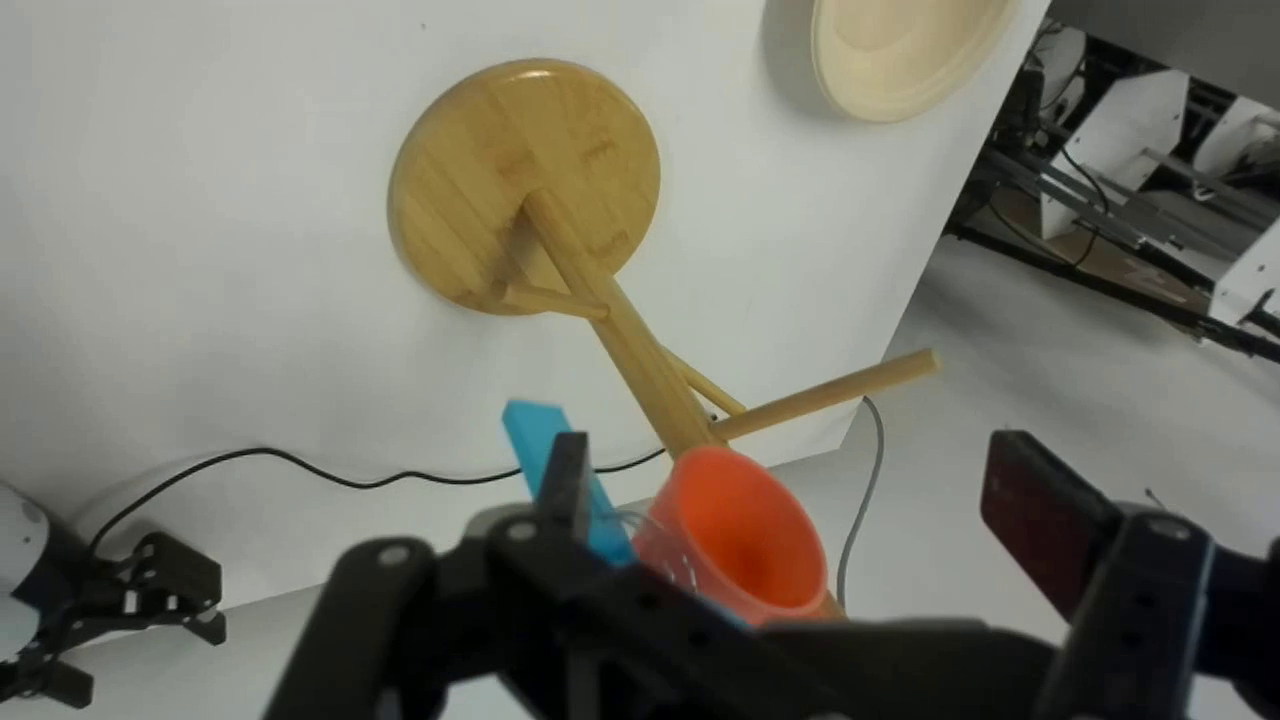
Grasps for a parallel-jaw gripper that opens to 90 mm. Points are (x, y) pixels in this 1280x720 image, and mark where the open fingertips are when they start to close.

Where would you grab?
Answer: [[714, 397], [830, 366]]

